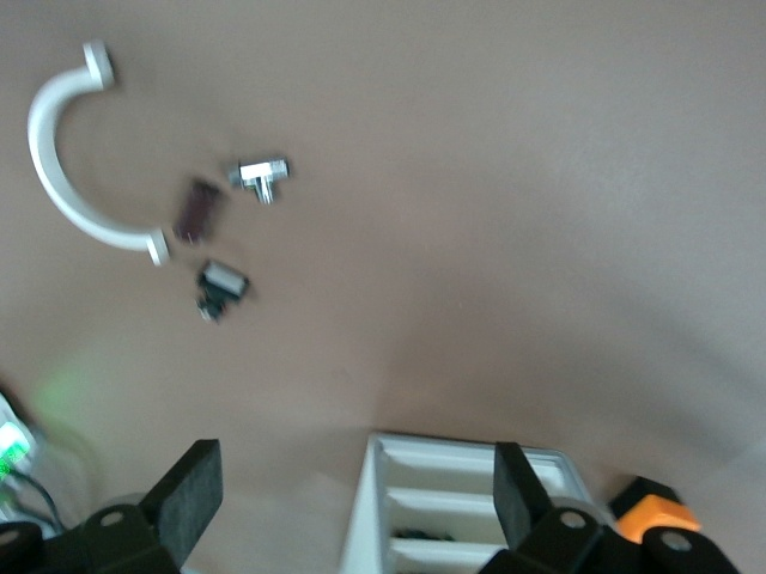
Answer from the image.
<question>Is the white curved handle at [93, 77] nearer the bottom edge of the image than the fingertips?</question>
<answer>No.</answer>
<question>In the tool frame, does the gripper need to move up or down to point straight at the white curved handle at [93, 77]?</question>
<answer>Up.</answer>
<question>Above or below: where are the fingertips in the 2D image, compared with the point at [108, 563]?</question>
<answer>Above.</answer>
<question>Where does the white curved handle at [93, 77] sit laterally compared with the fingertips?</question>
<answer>Left: 248 mm.</answer>
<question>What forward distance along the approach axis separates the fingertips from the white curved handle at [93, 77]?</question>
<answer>261 mm.</answer>
